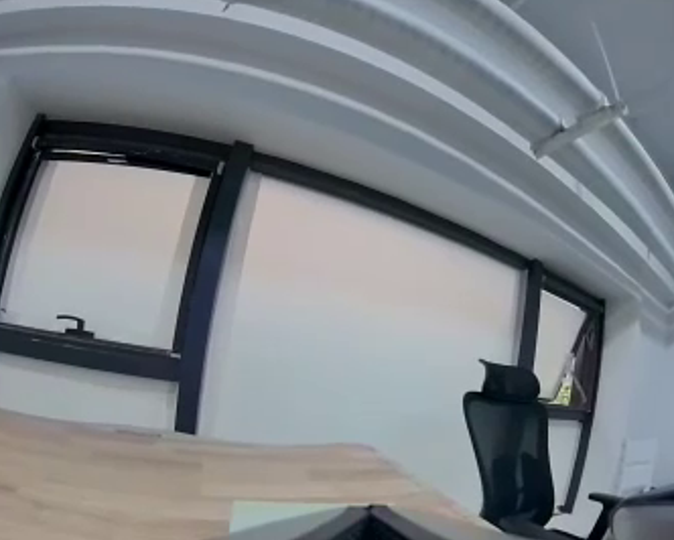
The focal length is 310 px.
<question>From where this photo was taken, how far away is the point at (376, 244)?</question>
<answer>1.43 m</answer>
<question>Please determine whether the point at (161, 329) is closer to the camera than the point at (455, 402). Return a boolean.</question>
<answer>true</answer>
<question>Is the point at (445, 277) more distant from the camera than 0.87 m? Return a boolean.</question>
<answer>true</answer>
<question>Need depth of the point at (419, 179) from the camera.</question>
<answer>1.30 m</answer>
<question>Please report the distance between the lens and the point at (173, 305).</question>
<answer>1.09 m</answer>
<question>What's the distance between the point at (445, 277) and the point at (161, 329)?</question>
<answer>1.31 m</answer>
